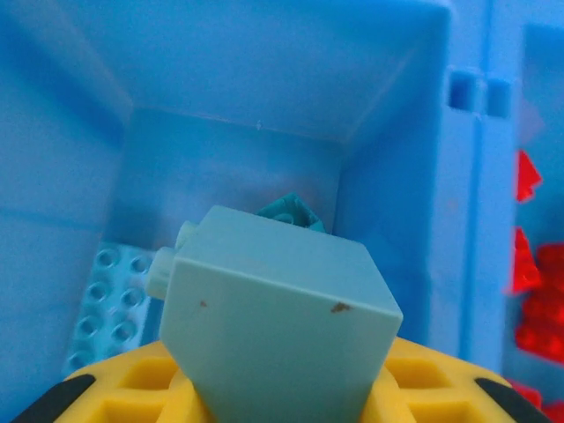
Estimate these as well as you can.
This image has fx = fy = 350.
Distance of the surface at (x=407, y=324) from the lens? It's 9.6 cm away.
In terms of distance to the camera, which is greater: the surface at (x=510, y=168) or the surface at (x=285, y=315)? The surface at (x=510, y=168) is deeper.
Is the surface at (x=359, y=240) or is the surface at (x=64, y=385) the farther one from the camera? I'd go with the surface at (x=359, y=240).
